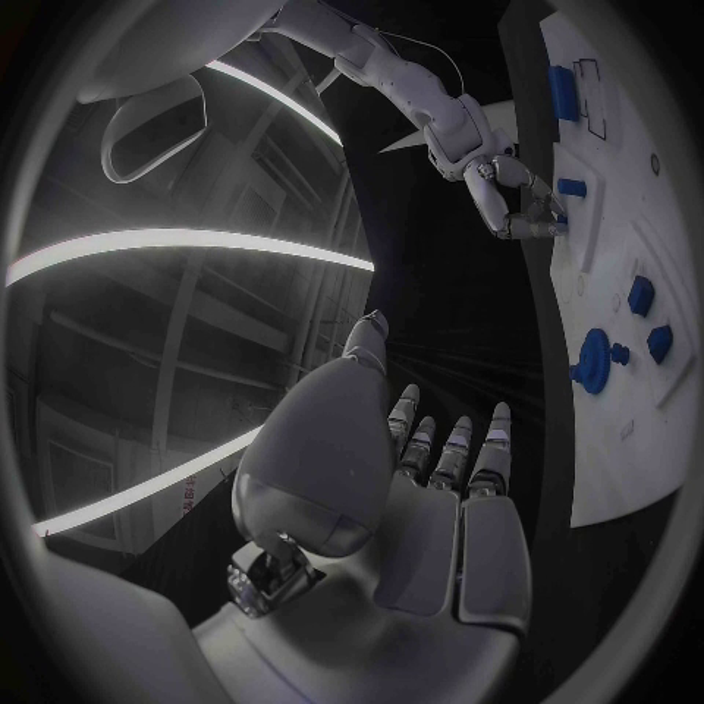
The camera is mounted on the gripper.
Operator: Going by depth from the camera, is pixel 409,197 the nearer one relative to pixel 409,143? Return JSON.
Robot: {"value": false}
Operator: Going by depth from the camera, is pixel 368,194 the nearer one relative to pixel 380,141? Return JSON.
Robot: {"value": false}
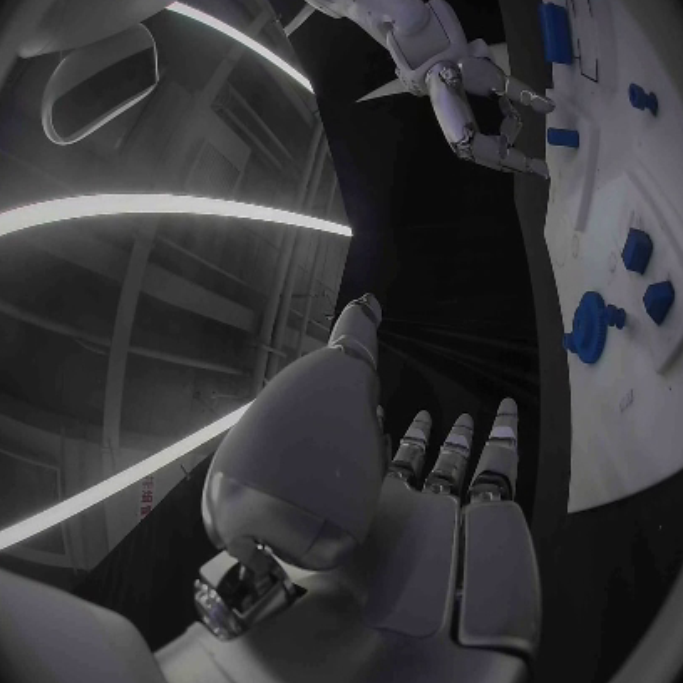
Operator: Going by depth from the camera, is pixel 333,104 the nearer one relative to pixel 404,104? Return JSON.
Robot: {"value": false}
